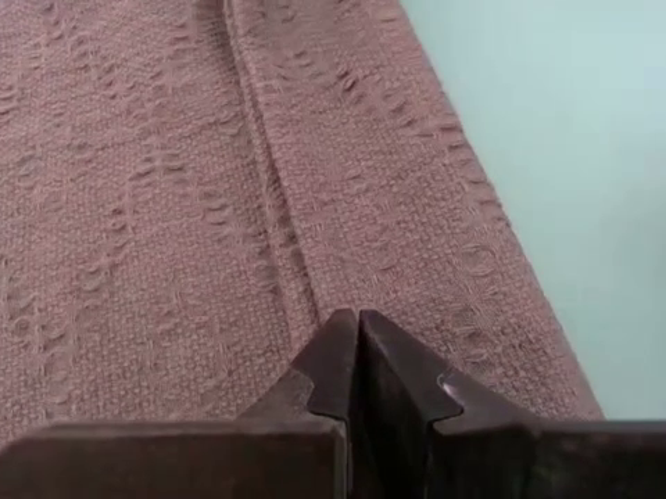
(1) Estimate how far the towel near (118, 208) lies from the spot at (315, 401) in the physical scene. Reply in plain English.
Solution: My estimate is 112 mm.
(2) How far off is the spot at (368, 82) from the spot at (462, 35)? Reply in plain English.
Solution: ~42 mm
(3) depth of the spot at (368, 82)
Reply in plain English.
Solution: It's roughly 157 mm from the lens.
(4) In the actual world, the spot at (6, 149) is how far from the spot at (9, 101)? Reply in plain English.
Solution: About 22 mm, straight-line.
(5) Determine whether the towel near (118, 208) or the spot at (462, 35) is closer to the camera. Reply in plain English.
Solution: Should be the towel near (118, 208).
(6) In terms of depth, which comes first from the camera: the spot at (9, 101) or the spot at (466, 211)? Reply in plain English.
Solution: Going with the spot at (466, 211).
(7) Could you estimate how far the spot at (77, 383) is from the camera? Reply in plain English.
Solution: About 122 mm.
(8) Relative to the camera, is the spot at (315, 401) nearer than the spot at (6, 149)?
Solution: Yes.
